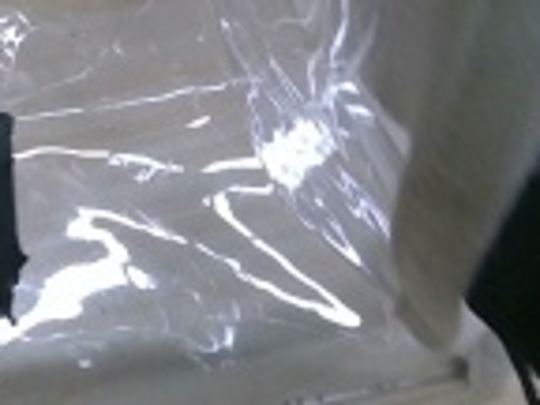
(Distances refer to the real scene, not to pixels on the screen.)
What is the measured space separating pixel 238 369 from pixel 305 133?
0.071 metres

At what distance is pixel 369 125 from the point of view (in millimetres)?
238

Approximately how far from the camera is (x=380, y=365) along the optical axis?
0.207 meters

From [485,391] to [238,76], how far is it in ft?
0.357

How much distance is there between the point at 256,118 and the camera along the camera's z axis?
0.237m

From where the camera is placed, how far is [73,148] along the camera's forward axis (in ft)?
0.748

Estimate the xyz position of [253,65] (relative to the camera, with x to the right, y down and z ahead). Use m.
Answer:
(-0.006, -0.042, 0.245)

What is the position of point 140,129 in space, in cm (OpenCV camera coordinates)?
(-3.8, -2.1, 23.3)

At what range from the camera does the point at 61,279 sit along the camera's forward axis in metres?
0.210

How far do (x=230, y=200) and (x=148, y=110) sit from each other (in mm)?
38

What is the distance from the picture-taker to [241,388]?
202mm

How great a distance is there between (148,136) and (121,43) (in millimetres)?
36

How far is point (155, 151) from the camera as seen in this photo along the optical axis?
230mm

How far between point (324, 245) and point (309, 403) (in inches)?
1.62

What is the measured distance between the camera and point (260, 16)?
0.831ft

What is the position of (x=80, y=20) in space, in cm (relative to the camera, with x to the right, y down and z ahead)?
(-6.0, -5.8, 24.9)

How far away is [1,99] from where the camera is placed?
23.4cm
